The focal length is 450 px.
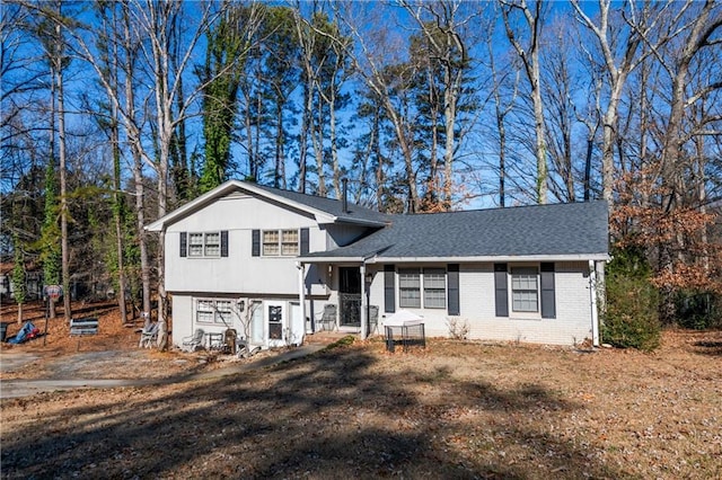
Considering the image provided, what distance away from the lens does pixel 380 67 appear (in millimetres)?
28422

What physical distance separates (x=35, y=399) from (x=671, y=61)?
31.9 m

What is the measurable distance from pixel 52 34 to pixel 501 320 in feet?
62.4

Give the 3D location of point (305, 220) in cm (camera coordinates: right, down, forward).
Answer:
(-202, -71, 1645)

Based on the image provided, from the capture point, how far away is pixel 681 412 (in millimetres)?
7223

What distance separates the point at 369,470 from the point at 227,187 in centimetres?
1390

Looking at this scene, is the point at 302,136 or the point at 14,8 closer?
the point at 14,8

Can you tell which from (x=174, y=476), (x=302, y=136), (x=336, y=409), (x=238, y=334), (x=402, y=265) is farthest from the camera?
(x=302, y=136)

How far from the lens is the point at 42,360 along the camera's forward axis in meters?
15.8

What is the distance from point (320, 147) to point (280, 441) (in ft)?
88.6

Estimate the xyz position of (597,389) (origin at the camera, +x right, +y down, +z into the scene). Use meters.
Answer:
(4.49, 2.84, 8.64)

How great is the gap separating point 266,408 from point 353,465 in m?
2.98

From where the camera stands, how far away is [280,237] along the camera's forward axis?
16875 mm

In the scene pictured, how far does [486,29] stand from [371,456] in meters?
28.4

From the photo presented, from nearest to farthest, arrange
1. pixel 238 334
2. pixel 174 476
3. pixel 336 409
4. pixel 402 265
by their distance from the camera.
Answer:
1. pixel 174 476
2. pixel 336 409
3. pixel 402 265
4. pixel 238 334

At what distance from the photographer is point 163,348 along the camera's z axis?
17906 mm

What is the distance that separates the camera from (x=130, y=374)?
43.1 feet

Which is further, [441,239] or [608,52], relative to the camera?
[608,52]

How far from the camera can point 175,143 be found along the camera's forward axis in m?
27.7

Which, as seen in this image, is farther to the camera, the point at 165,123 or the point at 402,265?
the point at 165,123

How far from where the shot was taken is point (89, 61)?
18047mm

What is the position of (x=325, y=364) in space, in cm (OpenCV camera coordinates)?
(-91, 321, 1169)

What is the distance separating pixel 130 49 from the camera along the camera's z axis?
66.8 ft
